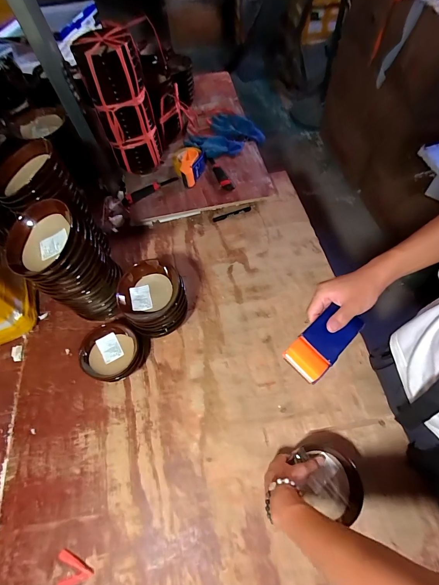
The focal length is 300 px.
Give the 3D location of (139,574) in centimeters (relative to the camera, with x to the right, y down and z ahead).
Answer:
(-15.5, 54.9, 57.0)

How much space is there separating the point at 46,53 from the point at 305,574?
130.0 cm

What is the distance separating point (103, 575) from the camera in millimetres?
572

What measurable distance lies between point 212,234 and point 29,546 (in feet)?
2.963

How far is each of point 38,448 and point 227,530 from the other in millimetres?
467

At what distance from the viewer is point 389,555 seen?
12.78 inches

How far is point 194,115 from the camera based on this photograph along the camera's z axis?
1.221m

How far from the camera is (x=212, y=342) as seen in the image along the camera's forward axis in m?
0.804

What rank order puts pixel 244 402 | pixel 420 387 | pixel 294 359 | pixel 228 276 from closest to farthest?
pixel 294 359, pixel 420 387, pixel 244 402, pixel 228 276

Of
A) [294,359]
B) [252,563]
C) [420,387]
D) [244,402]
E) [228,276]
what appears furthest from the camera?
[228,276]

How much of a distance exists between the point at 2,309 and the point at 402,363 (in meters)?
0.908

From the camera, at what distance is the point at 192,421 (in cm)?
71.0

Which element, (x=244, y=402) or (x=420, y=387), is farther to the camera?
(x=244, y=402)

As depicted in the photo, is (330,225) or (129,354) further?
(330,225)

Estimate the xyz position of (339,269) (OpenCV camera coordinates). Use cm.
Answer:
(82.2, -15.9, 205.3)

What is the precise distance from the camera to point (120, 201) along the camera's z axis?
105.4cm

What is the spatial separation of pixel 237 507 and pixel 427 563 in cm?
37.2

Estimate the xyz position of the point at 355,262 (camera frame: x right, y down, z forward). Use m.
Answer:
(0.932, -0.204, 2.052)

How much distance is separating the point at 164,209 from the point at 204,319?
41.9cm

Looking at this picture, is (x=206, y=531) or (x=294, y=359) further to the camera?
(x=206, y=531)

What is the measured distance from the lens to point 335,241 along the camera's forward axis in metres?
2.076

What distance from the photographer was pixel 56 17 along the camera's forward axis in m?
1.912

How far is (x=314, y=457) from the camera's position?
0.600 meters
